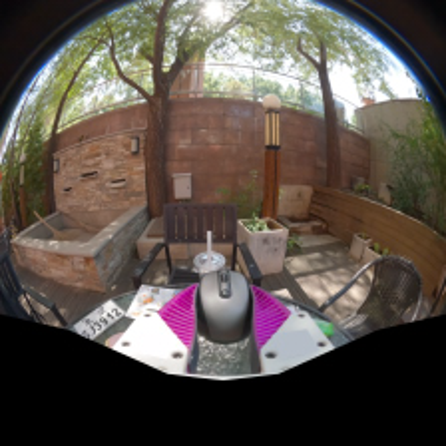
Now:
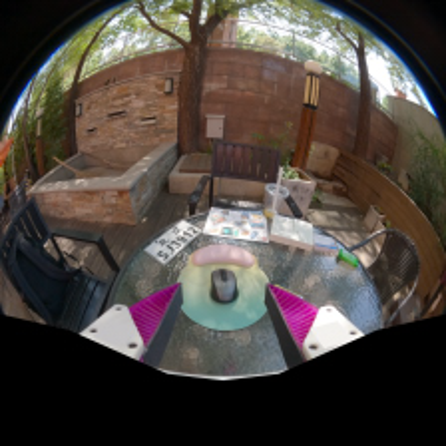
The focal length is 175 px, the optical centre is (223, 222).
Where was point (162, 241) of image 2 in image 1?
[87, 321]
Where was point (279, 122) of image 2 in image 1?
[247, 172]
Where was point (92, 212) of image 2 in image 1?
[65, 275]
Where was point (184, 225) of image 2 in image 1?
[109, 306]
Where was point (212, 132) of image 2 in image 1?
[180, 192]
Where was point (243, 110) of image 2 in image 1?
[209, 165]
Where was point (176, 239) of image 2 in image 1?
[99, 321]
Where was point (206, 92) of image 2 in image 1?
[171, 150]
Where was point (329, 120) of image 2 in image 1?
[297, 158]
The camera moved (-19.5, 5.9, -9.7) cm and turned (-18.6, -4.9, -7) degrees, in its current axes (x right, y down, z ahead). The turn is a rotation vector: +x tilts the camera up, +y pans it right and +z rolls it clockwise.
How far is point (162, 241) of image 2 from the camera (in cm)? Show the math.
Match in image 1: (87, 321)
Lens distortion: too large to triangulate
Depth by eye ≈ 49.9 cm
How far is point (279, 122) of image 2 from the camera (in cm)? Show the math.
Match in image 1: (247, 172)
Lens distortion: too large to triangulate
Depth by eye ≈ 286.3 cm
